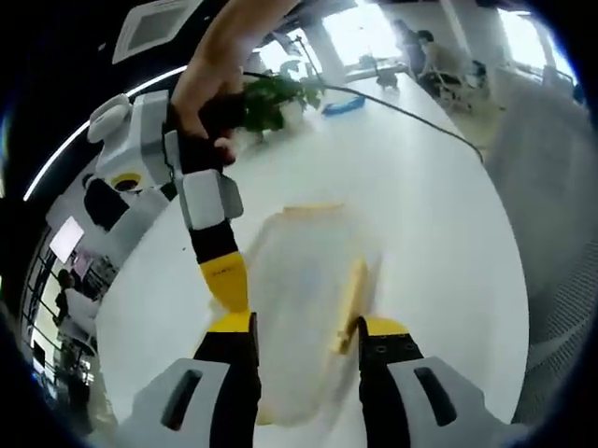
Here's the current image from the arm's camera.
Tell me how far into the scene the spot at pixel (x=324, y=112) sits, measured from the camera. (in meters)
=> Around 0.700 meters.
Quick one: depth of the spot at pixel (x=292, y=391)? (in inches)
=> Around 5.1 inches.
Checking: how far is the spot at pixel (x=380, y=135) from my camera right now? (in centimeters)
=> Around 39.7 centimeters.
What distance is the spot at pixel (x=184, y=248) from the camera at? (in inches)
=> Around 15.8 inches.
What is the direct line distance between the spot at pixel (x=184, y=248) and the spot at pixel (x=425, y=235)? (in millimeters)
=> Around 469 millimeters.
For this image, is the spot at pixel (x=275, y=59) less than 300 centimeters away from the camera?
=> No.
